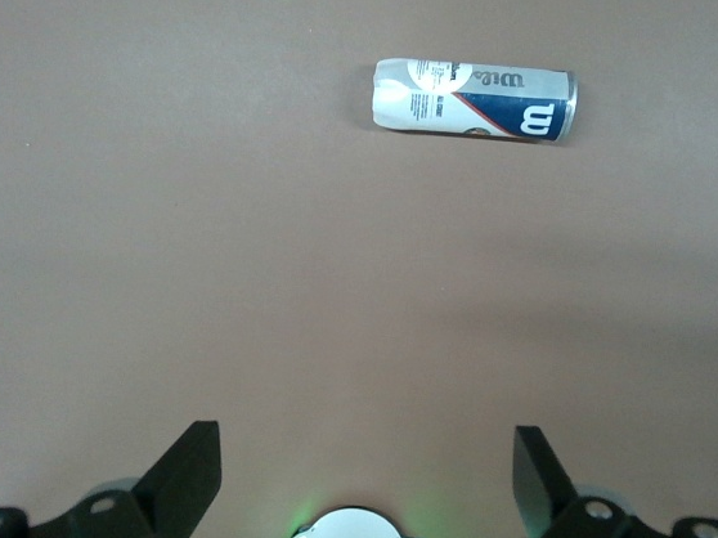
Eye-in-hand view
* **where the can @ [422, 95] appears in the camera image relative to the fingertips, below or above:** above
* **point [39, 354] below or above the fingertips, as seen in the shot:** above
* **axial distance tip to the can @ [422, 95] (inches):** 15.1
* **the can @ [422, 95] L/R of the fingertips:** right
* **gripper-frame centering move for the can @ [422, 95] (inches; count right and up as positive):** 1.4, 8.2
